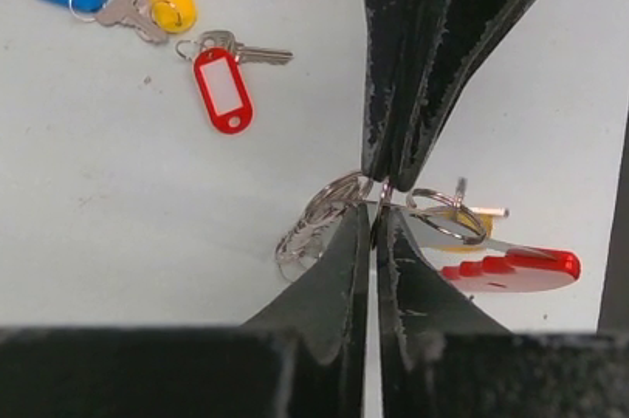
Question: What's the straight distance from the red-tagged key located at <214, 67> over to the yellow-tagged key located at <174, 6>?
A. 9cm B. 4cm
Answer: B

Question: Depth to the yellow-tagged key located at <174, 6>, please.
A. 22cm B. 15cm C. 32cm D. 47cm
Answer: C

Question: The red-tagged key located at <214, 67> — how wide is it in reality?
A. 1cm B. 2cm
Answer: B

